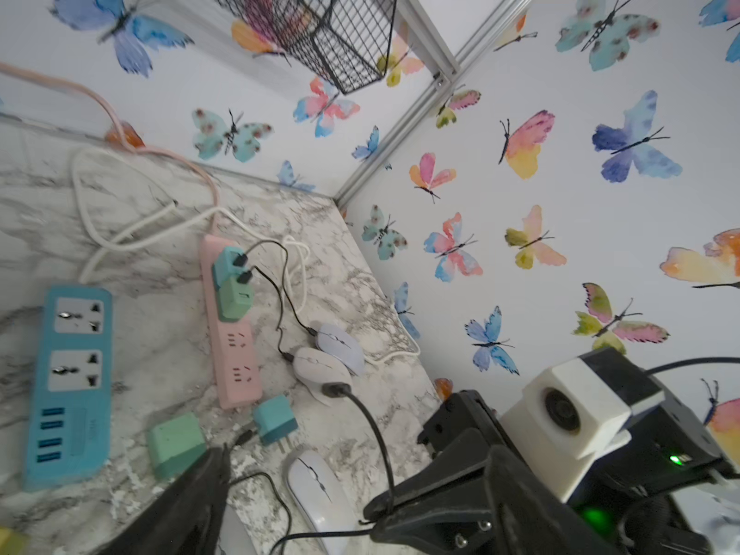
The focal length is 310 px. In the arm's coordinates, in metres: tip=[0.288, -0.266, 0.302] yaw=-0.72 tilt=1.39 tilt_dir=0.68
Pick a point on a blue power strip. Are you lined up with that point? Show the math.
Blue power strip: pixel (68, 438)
Spot straight below the gripper: below the picture
Error right in the picture ≈ -0.067 m
Error up in the picture ≈ 0.070 m
Picture right, in the arm's axes = (cos(yaw), sin(yaw)) = (cos(-0.72), sin(-0.72)) = (0.752, -0.659)
Picture up, in the arm's axes = (-sin(yaw), cos(yaw)) = (0.659, 0.752)
Move = error right × picture right + error up × picture up = -0.067 × (0.752, -0.659) + 0.070 × (0.659, 0.752) = (-0.004, 0.097) m
New position = tip + move = (0.288, -0.266) + (-0.004, 0.097) = (0.284, -0.169) m
Length of the move = √((-0.004)² + 0.097²) = 0.097 m
Lined up (within 0.02 m)? 0.097 ≥ 0.02, so no
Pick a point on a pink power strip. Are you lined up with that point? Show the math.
Pink power strip: pixel (237, 378)
Spot straight below the gripper: below the picture
Error right in the picture ≈ 0.049 m
Error up in the picture ≈ 0.170 m
Picture right, in the arm's axes = (cos(yaw), sin(yaw)) = (cos(-0.72), sin(-0.72)) = (0.752, -0.659)
Picture up, in the arm's axes = (-sin(yaw), cos(yaw)) = (0.659, 0.752)
Move = error right × picture right + error up × picture up = 0.049 × (0.752, -0.659) + 0.170 × (0.659, 0.752) = (0.149, 0.096) m
New position = tip + move = (0.288, -0.266) + (0.149, 0.096) = (0.437, -0.170) m
Length of the move = √(0.149² + 0.096²) = 0.177 m
Lined up (within 0.02 m)? 0.177 ≥ 0.02, so no
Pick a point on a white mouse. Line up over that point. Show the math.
White mouse: pixel (317, 366)
Spot straight below the gripper: below the picture
Error right in the picture ≈ 0.162 m
Error up in the picture ≈ 0.237 m
Picture right, in the arm's axes = (cos(yaw), sin(yaw)) = (cos(-0.72), sin(-0.72)) = (0.752, -0.659)
Picture up, in the arm's axes = (-sin(yaw), cos(yaw)) = (0.659, 0.752)
Move = error right × picture right + error up × picture up = 0.162 × (0.752, -0.659) + 0.237 × (0.659, 0.752) = (0.278, 0.071) m
New position = tip + move = (0.288, -0.266) + (0.278, 0.071) = (0.566, -0.195) m
Length of the move = √(0.278² + 0.071²) = 0.287 m
Lined up to begin with (within 0.02 m)? 0.287 ≥ 0.02, so no
